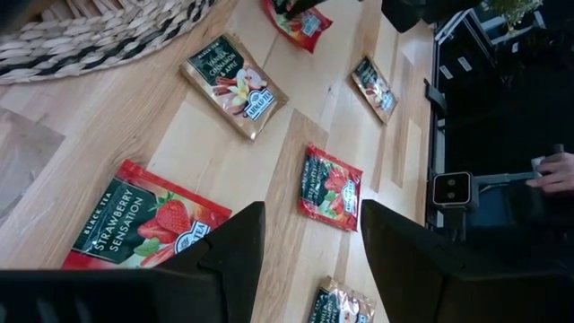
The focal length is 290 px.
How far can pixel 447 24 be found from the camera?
1.736 feet

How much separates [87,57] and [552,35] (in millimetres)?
832

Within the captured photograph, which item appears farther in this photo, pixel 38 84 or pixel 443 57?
pixel 443 57

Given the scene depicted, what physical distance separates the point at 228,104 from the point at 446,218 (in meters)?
0.304

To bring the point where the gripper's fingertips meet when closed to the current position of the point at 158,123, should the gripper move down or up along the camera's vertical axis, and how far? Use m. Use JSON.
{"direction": "up", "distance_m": 0.046}

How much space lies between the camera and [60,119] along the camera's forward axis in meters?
0.158

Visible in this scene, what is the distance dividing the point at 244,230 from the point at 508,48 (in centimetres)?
82.8

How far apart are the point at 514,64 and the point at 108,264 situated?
851 millimetres

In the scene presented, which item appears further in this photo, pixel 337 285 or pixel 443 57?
pixel 443 57

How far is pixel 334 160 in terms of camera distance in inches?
11.22

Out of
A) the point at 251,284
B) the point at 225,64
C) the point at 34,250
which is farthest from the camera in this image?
the point at 225,64

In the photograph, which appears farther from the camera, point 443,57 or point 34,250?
point 443,57

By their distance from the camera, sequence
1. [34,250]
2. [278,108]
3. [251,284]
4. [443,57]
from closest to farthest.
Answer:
[251,284] < [34,250] < [278,108] < [443,57]

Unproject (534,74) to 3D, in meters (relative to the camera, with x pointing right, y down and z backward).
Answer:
(0.564, -0.206, -0.661)

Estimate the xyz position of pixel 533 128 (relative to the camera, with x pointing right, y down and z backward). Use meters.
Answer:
(1.691, -0.247, -1.988)

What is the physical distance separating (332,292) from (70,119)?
22.7 centimetres

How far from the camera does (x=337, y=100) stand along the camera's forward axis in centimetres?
31.2

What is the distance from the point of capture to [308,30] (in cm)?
30.1

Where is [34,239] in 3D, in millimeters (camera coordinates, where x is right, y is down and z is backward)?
(-125, 37, -142)

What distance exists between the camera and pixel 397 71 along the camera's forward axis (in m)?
0.411

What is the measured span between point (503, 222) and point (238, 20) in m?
1.508

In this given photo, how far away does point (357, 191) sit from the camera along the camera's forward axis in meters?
0.295

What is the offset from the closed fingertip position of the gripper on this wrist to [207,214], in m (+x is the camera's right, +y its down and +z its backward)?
(-0.065, 0.015, -0.086)

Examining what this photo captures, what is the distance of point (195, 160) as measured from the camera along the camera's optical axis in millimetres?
202

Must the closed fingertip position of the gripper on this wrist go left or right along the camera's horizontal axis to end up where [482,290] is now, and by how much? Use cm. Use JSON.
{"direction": "right", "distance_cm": 2.3}

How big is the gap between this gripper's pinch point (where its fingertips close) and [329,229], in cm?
16.3

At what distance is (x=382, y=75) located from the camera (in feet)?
1.244
